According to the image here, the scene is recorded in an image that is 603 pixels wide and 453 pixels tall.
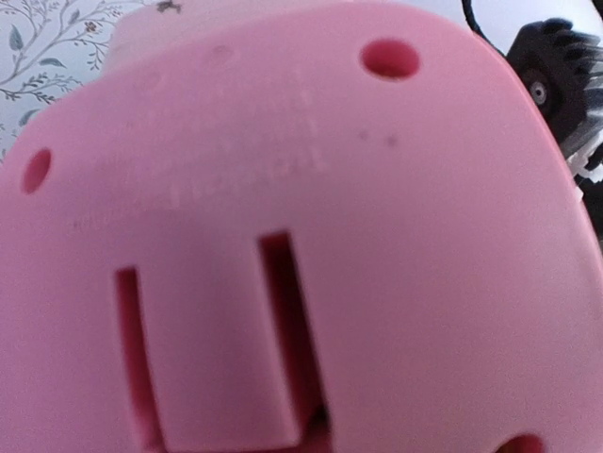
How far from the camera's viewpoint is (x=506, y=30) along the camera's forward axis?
0.47 metres

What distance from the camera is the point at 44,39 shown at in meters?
0.20

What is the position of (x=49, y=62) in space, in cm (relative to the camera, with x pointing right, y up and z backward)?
(-22.5, 14.4, -20.6)

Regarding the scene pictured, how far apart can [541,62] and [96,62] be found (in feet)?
1.14

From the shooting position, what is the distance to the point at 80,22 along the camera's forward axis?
0.24 metres

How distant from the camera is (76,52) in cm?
23.2

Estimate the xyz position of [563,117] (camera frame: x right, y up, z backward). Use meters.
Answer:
(0.075, 0.030, -0.066)

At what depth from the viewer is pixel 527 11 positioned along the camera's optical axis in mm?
432

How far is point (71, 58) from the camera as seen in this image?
22.7 centimetres

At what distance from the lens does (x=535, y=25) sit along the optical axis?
2.50 inches

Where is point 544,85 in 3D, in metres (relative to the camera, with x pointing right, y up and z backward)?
(0.073, 0.041, -0.070)

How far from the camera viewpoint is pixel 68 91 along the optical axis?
0.730ft

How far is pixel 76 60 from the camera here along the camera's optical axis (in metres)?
0.23
